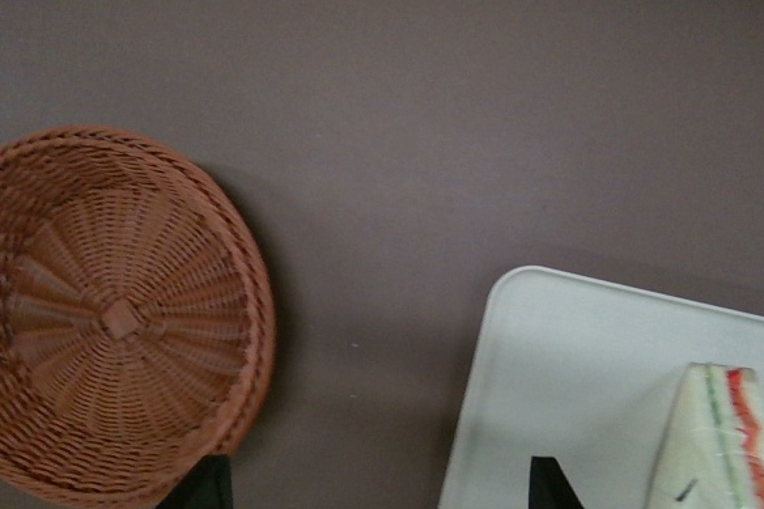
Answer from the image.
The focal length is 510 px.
- the sandwich near (726, 463) left or right of hand: Right.
- fingertips nearer the cream tray near (576, 370) or the reddish-brown wicker basket near (118, 321): The cream tray.
- forward TCP travel left to the sandwich near (726, 463): 154 millimeters.
- Image-frame vertical shift to point the jaws at the sandwich near (726, 463): Down.
